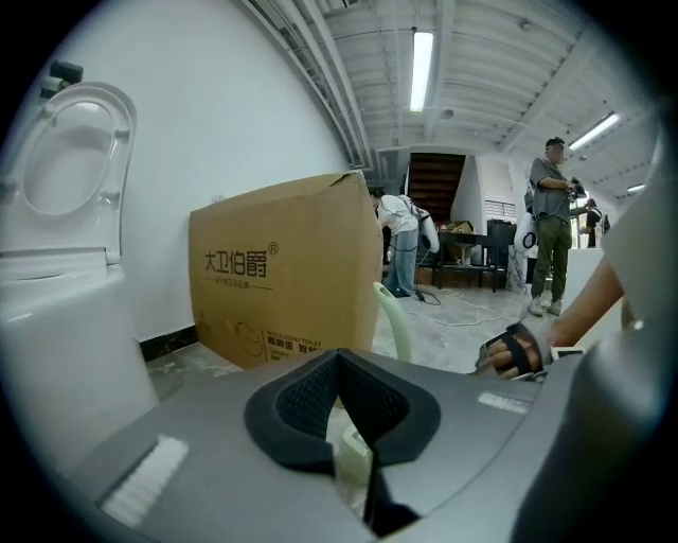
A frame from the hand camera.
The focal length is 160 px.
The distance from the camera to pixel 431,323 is 975 millimetres.
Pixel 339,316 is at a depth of 376 millimetres.
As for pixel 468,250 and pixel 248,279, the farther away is pixel 468,250.
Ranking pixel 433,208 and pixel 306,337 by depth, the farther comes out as pixel 433,208.
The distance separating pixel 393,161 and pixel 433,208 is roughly 1702 millimetres.
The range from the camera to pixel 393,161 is 2973 millimetres.
